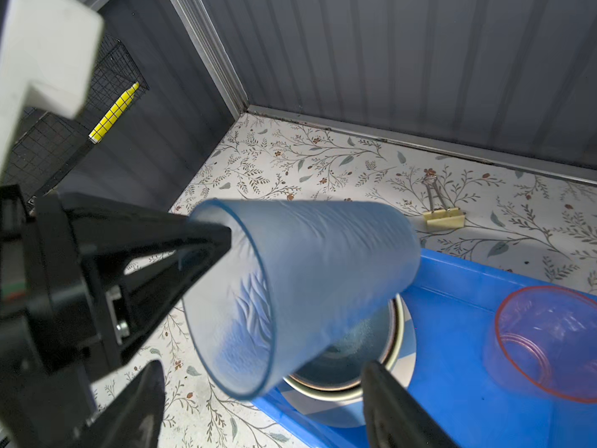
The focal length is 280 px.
in the photo, does the translucent pink tumbler at column 558, row 348 have to go down or up to get to the bright-blue plastic bin at column 519, row 434?
Answer: down
which way from the jaws is the bright-blue plastic bin at column 519, row 434 in the image, right or left?
Answer: right
Hey, the gripper's getting a bit close to the translucent pink tumbler at column 558, row 348 — which way should it scoot sideways to back off?
Answer: left
